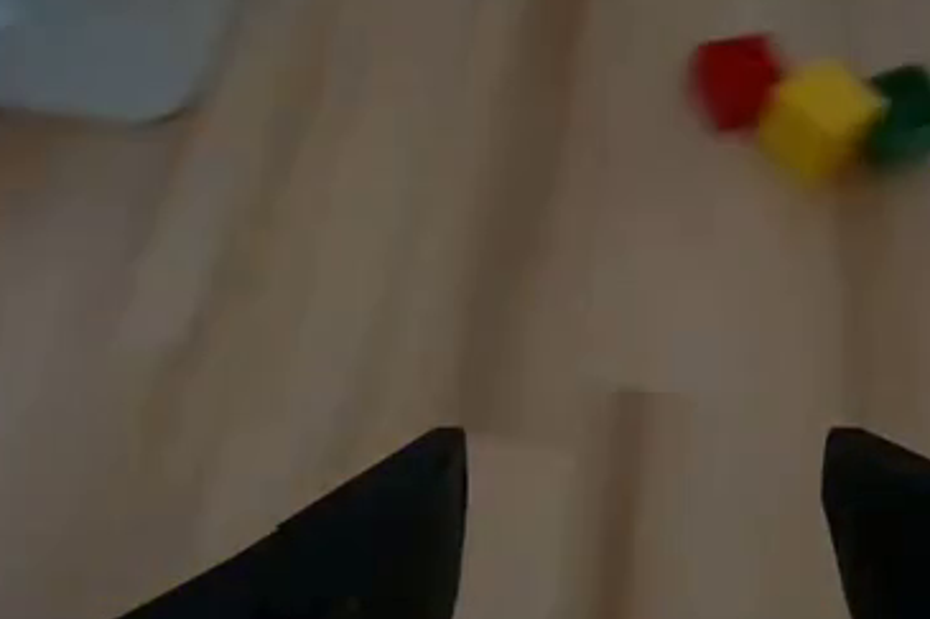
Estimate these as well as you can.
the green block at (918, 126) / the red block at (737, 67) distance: 3 inches.
